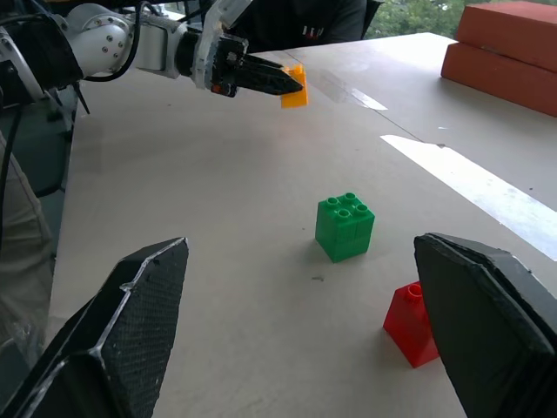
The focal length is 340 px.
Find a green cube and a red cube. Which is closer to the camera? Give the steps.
Green cube: at (345, 219), depth: about 23.7 cm
Red cube: at (406, 321), depth: about 18.7 cm
Depths: 18.7 < 23.7
Closer to the camera: red cube
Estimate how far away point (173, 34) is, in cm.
37.6
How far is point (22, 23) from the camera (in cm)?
30.5
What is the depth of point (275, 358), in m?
0.198
